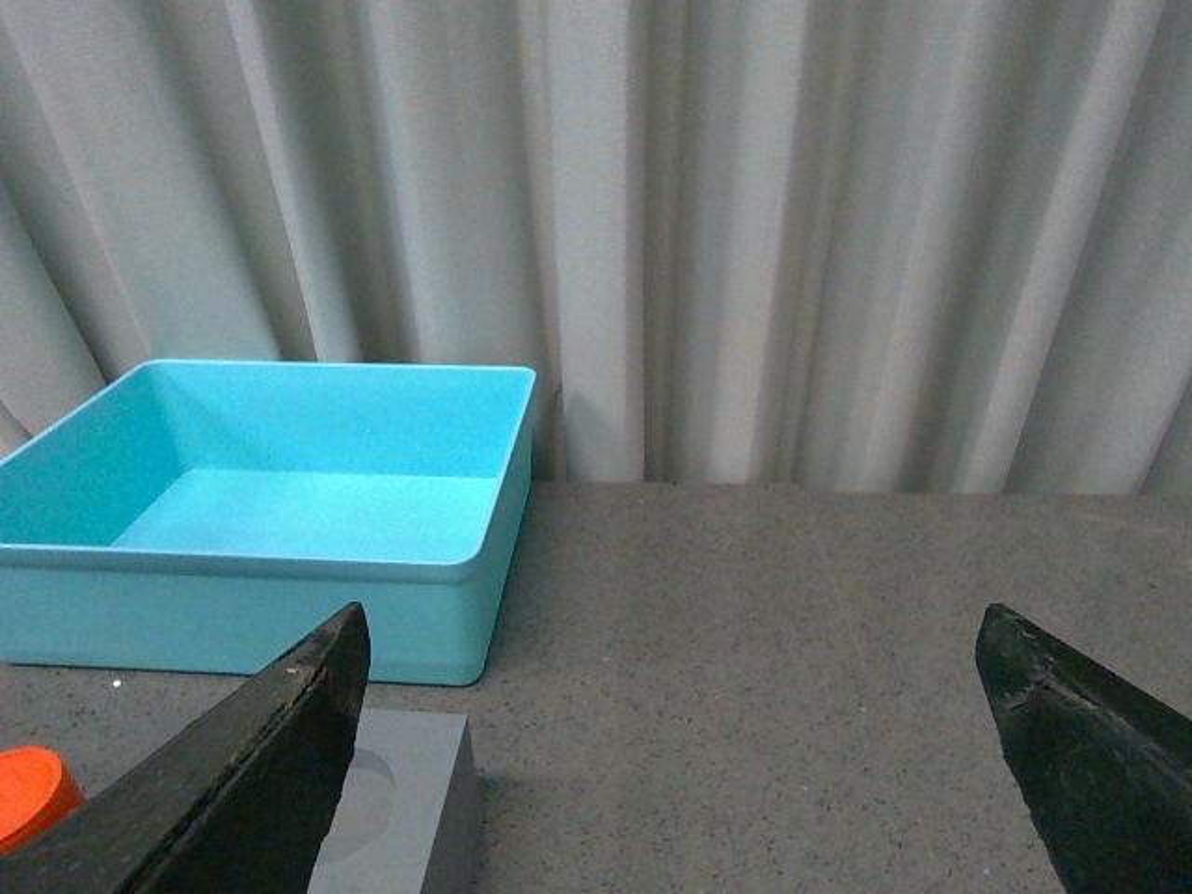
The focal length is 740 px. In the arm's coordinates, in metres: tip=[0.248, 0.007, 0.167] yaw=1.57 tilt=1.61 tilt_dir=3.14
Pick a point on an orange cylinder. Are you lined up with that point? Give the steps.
Orange cylinder: at (30, 792)
Spot straight below the gripper: below the image
Offset right in the image ≈ -0.234 m
Offset up in the image ≈ 0.113 m
Image right, in the arm's axes = (cos(yaw), sin(yaw)) = (cos(1.57), sin(1.57)) = (0.001, 1.000)
Image up, in the arm's axes = (-sin(yaw), cos(yaw)) = (-1.000, 0.001)
Move = offset right · image right + offset up · image up = -0.234 · (0.001, 1.000) + 0.113 · (-1.000, 0.001) = (-0.113, -0.234) m
New position = tip + move = (0.248, 0.007) + (-0.113, -0.234) = (0.135, -0.227) m
Length of the move = √((-0.113)² + (-0.234)²) = 0.260 m
Lined up (within 0.02 m)? 0.260 ≥ 0.02, so no
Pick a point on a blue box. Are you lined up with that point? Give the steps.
Blue box: at (261, 596)
Spot straight below the gripper: below the image
Offset right in the image ≈ -0.193 m
Offset up in the image ≈ 0.235 m
Image right, in the arm's axes = (cos(yaw), sin(yaw)) = (cos(1.57), sin(1.57)) = (0.001, 1.000)
Image up, in the arm's axes = (-sin(yaw), cos(yaw)) = (-1.000, 0.001)
Move = offset right · image right + offset up · image up = -0.193 · (0.001, 1.000) + 0.235 · (-1.000, 0.001) = (-0.235, -0.193) m
New position = tip + move = (0.248, 0.007) + (-0.235, -0.193) = (0.013, -0.186) m
Length of the move = √((-0.235)² + (-0.193)²) = 0.304 m
Lined up (within 0.02 m)? 0.304 ≥ 0.02, so no
